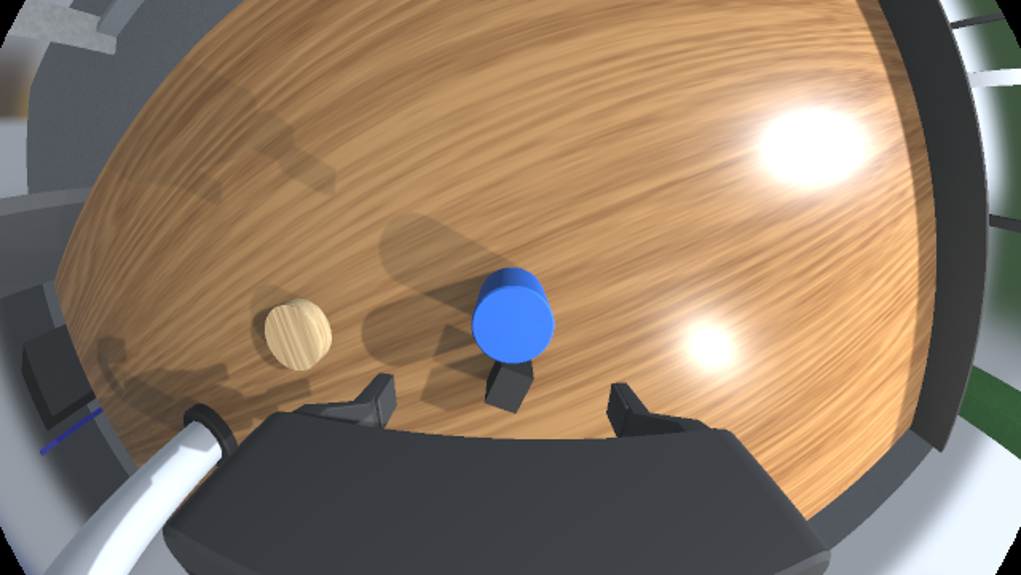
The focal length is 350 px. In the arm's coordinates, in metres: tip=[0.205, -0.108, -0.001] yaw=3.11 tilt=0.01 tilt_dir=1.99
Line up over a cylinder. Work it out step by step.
Cylinder: pixel (512, 317)
Spot straight below the gripper: (503, 332)
Gap right in the image ≈ 0.005 m
Gap up in the image ≈ 0.011 m
Image right, in the arm's axes = (cos(yaw), sin(yaw)) = (cos(3.11), sin(3.11)) = (-1.000, 0.032)
Image up, in the arm's axes = (-sin(yaw), cos(yaw)) = (-0.032, -1.000)
Move = gap right · image right + gap up · image up = 0.005 · (-1.000, 0.032) + 0.011 · (-0.032, -1.000) = (-0.005, -0.011) m
Goal = tip + move = (0.205, -0.108) + (-0.005, -0.011) = (0.200, -0.119) m
Distance to move = √((-0.005)² + (-0.011)²) = 0.012 m
Lined up to begin with (within 0.02 m)? 0.012 < 0.02, so yes
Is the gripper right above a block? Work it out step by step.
Block: pixel (508, 385)
Spot straight below the gripper: (503, 332)
Gap right in the image ≈ 0.005 m
Gap up in the image ≈ -0.050 m
Image right, in the arm's axes = (cos(yaw), sin(yaw)) = (cos(3.11), sin(3.11)) = (-1.000, 0.032)
Image up, in the arm's axes = (-sin(yaw), cos(yaw)) = (-0.032, -1.000)
Move = gap right · image right + gap up · image up = 0.005 · (-1.000, 0.032) + (-0.050) · (-0.032, -1.000) = (-0.003, 0.050) m
Goal = tip + move = (0.205, -0.108) + (-0.003, 0.050) = (0.202, -0.058) m
Distance to move = √((-0.003)² + 0.050²) = 0.050 m
Lined up (within 0.02 m)? 0.050 ≥ 0.02, so no
